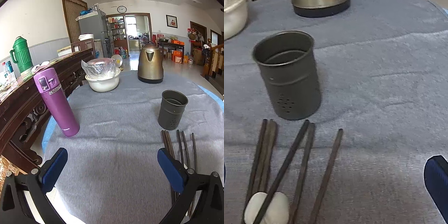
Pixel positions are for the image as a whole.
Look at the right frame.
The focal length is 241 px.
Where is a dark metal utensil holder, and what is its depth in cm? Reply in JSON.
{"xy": [288, 80], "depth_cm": 29.5}
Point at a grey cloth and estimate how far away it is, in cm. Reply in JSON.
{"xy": [396, 84], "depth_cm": 37.0}
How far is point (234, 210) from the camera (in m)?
0.237
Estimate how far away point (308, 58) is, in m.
0.295
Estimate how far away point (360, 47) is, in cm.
46.4
